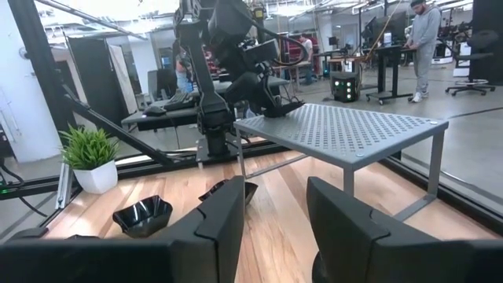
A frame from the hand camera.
### Give me the fingertip distance to the black plate at column 142, row 218. Reply in plain English.
43.4cm in a straight line.

